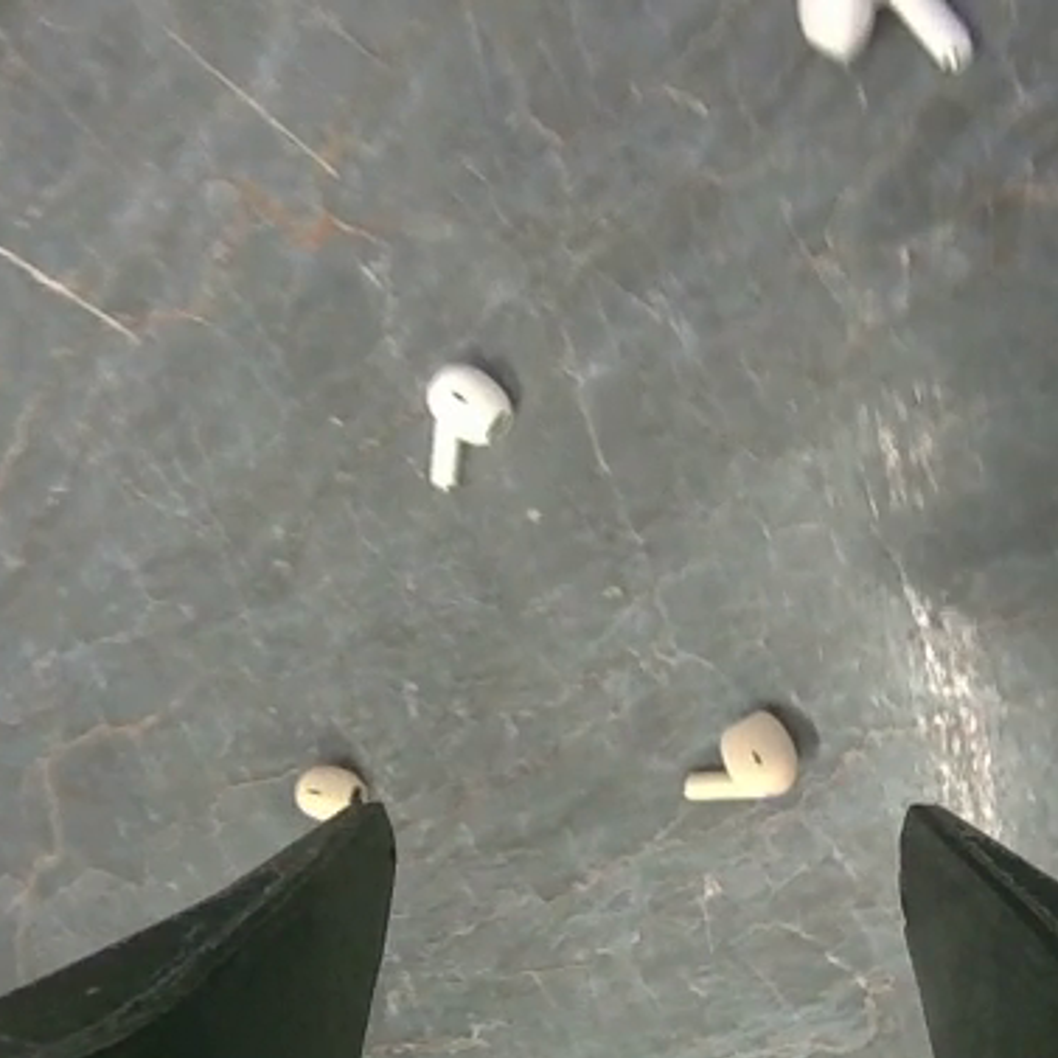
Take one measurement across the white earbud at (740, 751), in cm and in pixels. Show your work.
True size: about 1.6 cm
Opposite edges: (739, 723), (743, 799)
Size in the image = sqrt((743 - 739)^2 + (799 - 723)^2) = 76 px
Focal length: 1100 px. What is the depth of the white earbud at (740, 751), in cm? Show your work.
Depth = focal length * true size / size in the image = 1100 * 1.6 / 76 = 23.2 cm
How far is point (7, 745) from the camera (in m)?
0.401
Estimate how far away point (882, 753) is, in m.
0.228
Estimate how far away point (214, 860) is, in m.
0.356
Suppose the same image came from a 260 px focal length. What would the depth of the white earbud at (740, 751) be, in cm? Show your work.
Depth = focal length * true size / size in the image = 260 * 1.6 / 76 = 5.5 cm
